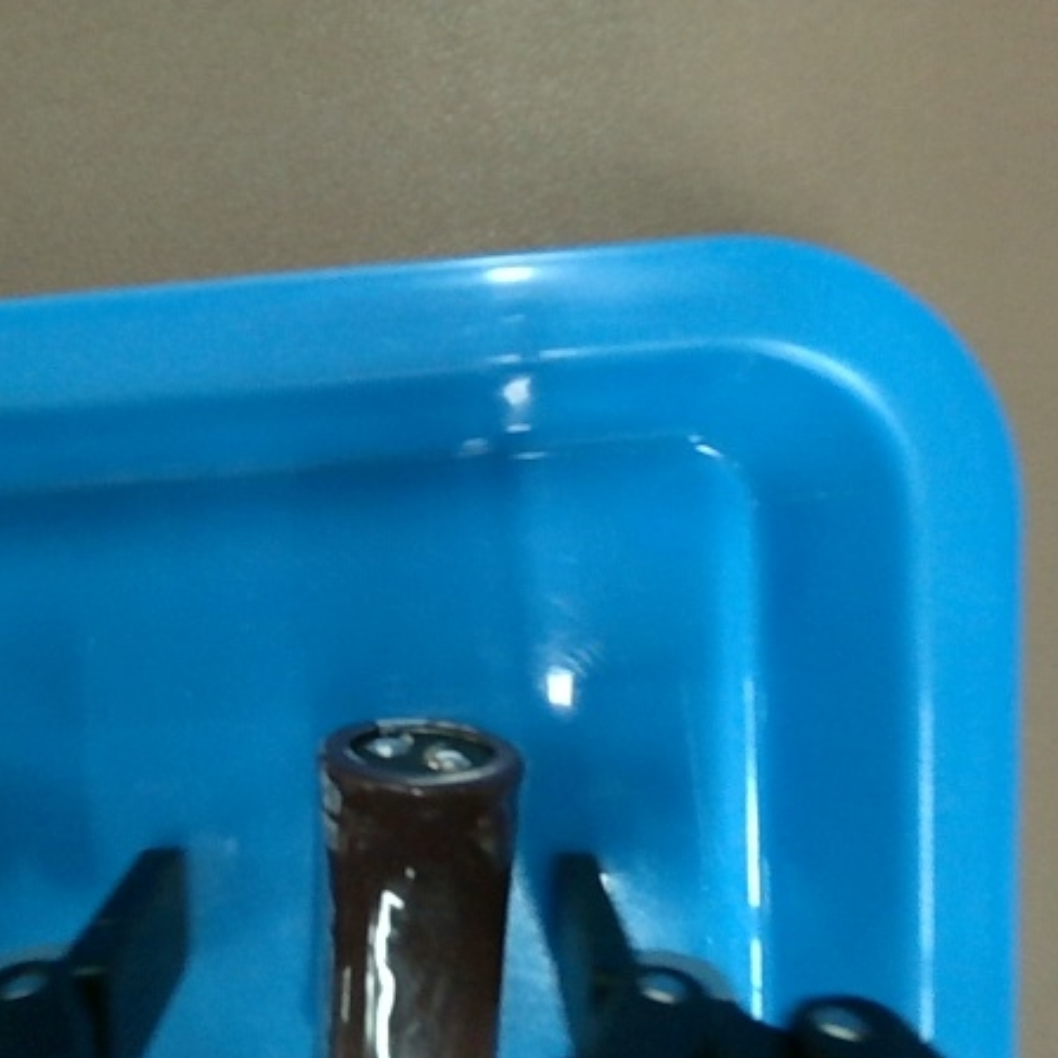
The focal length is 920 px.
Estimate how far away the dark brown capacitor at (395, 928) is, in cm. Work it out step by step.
Actual size: about 2.4 cm
Edge pixels: (329, 926), (504, 932)
Size in the image = sqrt((504 - 329)^2 + (932 - 926)^2) = 175 px
Distance from the camera = focal length * actual size / size in the image = 920 * 2.4 / 175 = 12.6 cm
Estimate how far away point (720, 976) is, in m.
0.153
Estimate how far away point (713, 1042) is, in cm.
10.5
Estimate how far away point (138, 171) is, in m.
0.140
